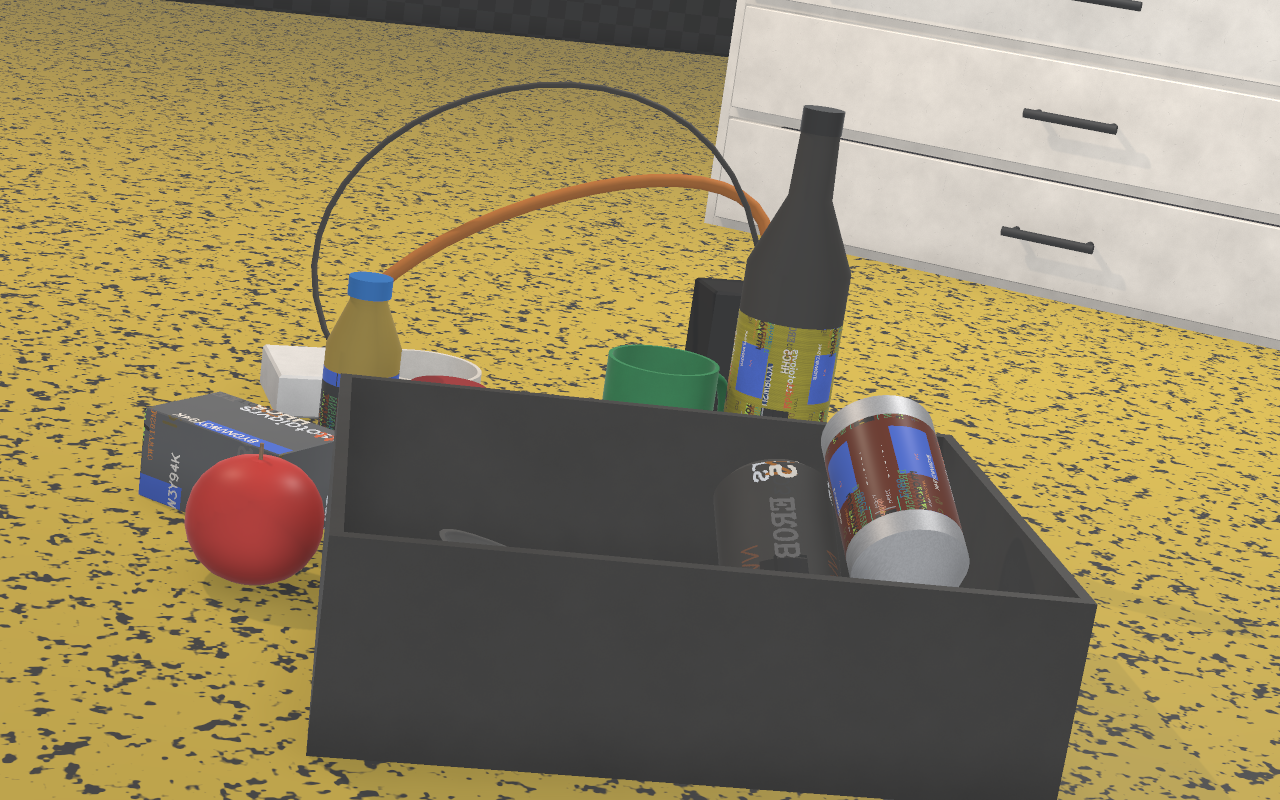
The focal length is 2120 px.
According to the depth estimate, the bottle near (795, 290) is 4.9 ft from the camera.
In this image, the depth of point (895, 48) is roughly 8.3 ft.
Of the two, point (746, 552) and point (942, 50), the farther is point (942, 50).
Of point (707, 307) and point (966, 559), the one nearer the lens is point (966, 559).
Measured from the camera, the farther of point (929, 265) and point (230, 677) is point (929, 265).
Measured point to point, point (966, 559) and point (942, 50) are 4.7 ft apart.
